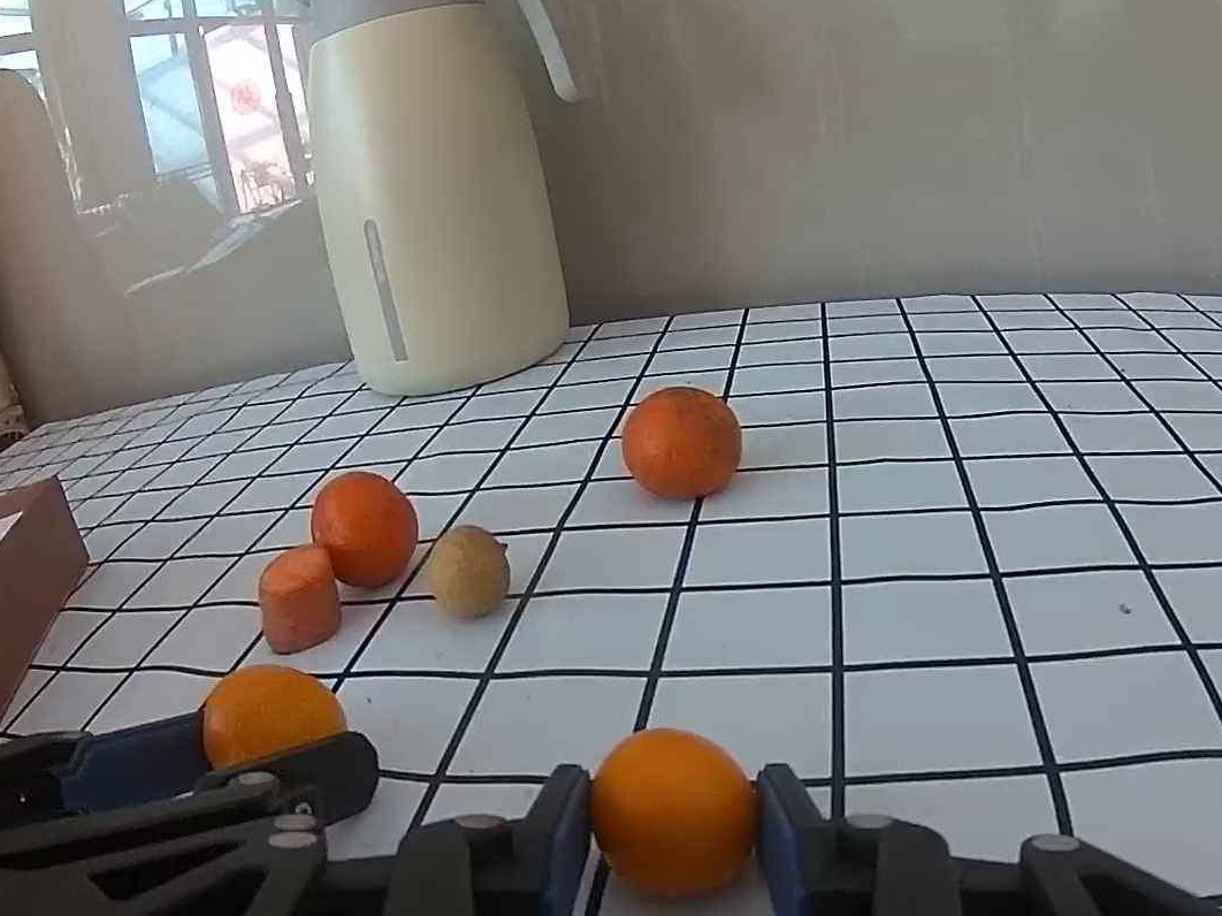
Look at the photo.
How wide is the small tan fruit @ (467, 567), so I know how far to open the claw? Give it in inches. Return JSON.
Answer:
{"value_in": 1.0}
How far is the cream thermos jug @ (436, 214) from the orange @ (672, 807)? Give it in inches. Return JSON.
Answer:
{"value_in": 14.8}
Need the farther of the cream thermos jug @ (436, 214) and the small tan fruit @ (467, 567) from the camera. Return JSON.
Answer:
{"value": "cream thermos jug"}
